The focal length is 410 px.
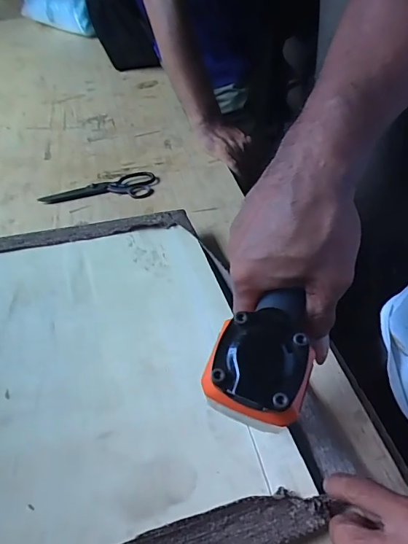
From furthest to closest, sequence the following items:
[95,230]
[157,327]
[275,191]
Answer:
[95,230]
[157,327]
[275,191]

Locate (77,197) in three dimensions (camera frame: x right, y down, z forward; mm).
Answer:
(-207, -121, 677)

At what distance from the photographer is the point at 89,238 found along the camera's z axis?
0.519 metres

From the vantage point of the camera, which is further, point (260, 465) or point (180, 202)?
point (180, 202)

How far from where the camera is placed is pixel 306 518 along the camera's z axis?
32.0 cm

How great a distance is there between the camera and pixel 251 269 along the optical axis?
0.269m

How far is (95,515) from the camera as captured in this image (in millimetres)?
311

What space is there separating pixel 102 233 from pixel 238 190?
243 mm

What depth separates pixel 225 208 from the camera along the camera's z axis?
2.084 ft

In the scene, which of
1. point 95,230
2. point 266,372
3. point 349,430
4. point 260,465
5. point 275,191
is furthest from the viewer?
point 95,230

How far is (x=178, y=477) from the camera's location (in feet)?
1.104

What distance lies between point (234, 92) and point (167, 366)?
0.797 m

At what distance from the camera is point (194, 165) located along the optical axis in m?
0.722

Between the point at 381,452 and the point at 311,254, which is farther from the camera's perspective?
the point at 381,452

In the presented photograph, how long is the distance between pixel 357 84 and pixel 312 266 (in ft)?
0.353

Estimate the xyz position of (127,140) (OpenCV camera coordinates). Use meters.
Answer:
(-0.147, -0.254, 0.799)

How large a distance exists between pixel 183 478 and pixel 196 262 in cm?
24.6

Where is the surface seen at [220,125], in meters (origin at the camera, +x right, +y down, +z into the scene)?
(0.029, -0.261, 0.738)

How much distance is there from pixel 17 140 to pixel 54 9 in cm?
64.7

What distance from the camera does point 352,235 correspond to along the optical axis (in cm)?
26.2

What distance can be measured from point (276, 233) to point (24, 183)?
595 mm

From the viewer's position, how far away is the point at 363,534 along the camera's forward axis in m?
0.276

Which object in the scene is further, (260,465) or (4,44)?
(4,44)
